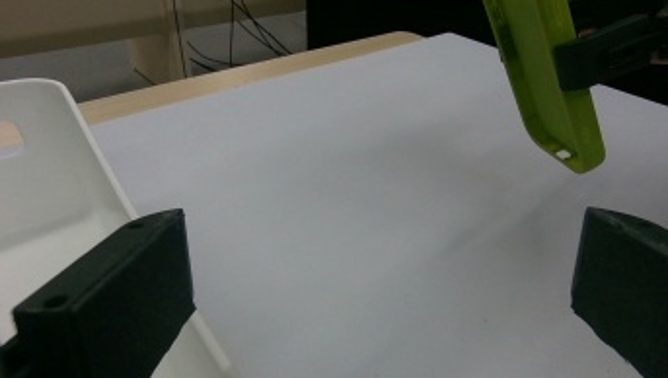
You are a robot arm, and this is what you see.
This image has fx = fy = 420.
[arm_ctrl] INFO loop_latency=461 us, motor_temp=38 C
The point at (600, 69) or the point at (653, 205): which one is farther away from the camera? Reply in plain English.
Looking at the point at (600, 69) and the point at (653, 205), the one further back is the point at (653, 205).

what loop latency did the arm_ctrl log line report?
The loop latency was 461 us.

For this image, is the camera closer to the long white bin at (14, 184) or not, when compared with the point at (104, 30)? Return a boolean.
True

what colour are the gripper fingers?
They're black.

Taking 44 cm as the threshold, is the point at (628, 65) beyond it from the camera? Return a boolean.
False

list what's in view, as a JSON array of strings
["white plastic bin", "green plastic object", "two dark gripper fingers", "dark gripper holding the green object", "white table surface", "light wood table edge", "cables"]

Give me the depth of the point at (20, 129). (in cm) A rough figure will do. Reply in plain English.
In camera coordinates, the point at (20, 129) has a depth of 25 cm.

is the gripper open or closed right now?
The gripper is open, with a wide gap between its two fingers.

